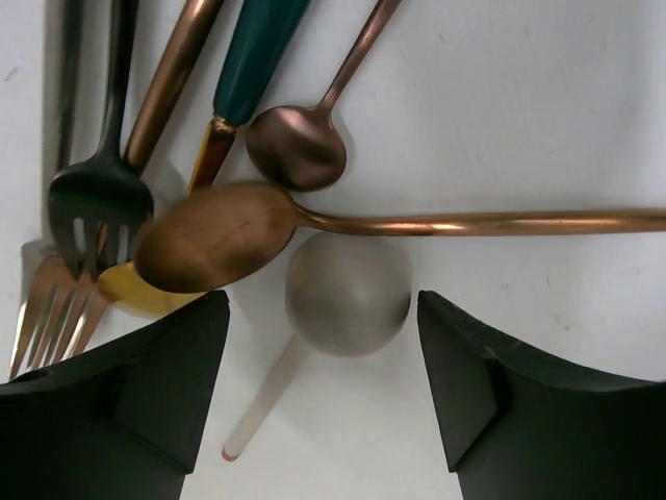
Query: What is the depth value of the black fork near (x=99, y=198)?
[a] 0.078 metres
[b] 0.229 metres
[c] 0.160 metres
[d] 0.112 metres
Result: d
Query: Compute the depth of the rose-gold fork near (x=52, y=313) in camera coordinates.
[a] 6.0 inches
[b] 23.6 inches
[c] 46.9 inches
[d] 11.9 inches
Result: a
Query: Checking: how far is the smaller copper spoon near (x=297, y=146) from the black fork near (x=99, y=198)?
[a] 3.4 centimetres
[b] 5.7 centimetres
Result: b
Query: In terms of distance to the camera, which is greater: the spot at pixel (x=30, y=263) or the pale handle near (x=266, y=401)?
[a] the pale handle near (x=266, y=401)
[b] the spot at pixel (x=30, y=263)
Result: a
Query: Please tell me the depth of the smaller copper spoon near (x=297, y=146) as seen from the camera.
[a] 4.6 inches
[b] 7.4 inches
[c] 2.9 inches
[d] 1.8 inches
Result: a
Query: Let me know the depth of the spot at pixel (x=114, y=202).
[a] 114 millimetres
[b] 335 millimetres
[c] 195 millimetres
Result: a
